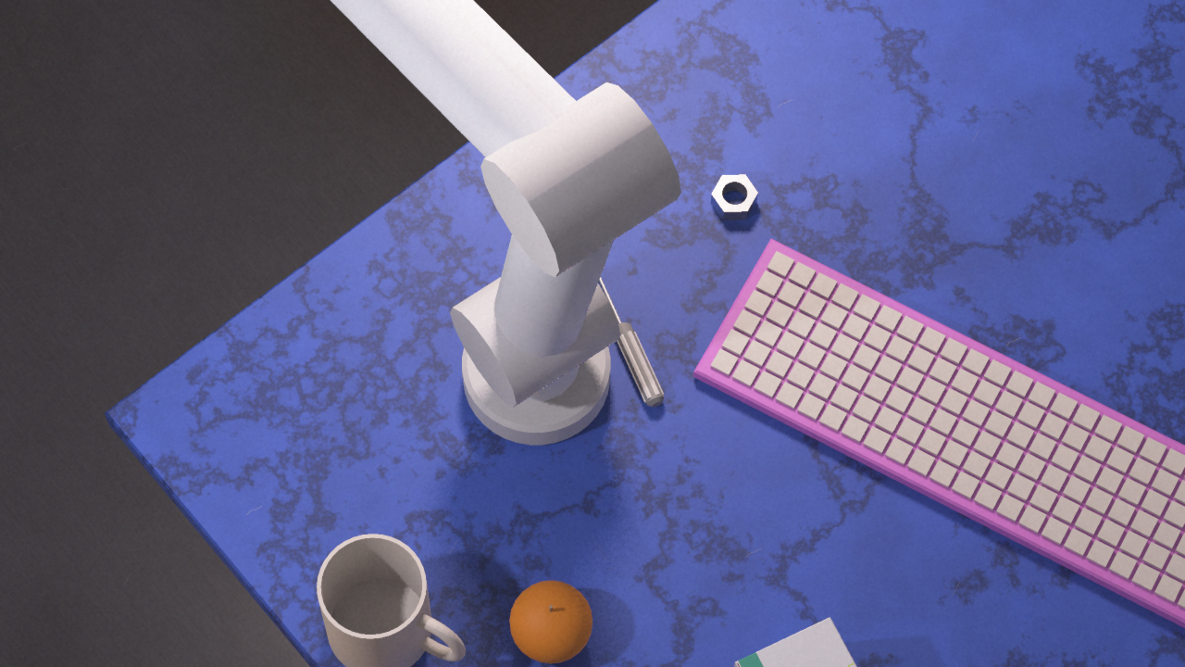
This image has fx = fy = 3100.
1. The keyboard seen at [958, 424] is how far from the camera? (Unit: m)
~2.39 metres.
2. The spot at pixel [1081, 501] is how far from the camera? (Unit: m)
~2.37 metres.
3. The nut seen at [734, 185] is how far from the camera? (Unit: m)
~2.48 metres.
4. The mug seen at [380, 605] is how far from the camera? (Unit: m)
~2.35 metres.
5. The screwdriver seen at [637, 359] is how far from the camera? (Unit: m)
~2.41 metres.
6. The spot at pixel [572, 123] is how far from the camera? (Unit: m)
~1.95 metres.
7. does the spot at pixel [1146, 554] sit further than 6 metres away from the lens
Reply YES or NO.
NO.
